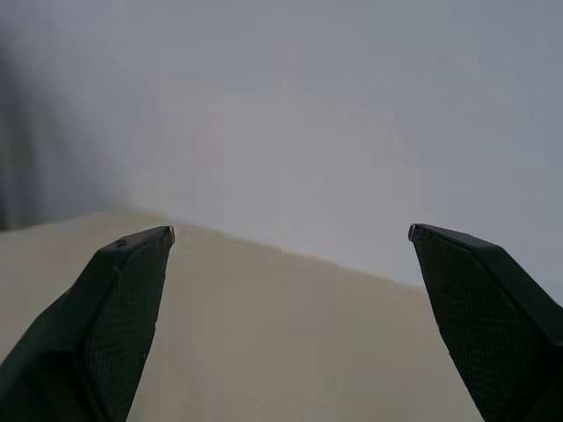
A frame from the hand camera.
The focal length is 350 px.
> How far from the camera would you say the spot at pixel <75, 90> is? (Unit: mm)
Roughly 835 millimeters.
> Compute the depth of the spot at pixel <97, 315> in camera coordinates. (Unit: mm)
That's 61 millimeters.
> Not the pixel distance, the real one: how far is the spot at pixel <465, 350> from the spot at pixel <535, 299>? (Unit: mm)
Straight line: 21 millimeters.
